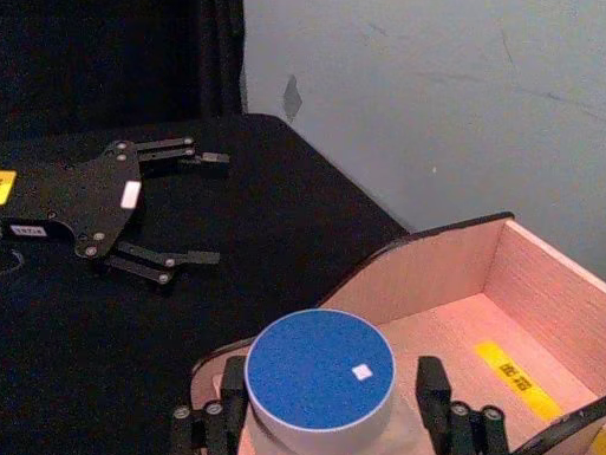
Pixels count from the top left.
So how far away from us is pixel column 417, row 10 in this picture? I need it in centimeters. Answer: About 41.9 cm.
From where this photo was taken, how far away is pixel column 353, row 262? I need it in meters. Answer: About 0.449 m.
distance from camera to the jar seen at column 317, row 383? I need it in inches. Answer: About 5.6 in.
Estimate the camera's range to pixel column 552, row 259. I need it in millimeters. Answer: About 235 mm.
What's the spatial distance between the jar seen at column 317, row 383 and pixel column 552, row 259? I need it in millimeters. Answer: About 158 mm.
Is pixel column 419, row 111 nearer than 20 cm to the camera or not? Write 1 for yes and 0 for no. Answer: 0
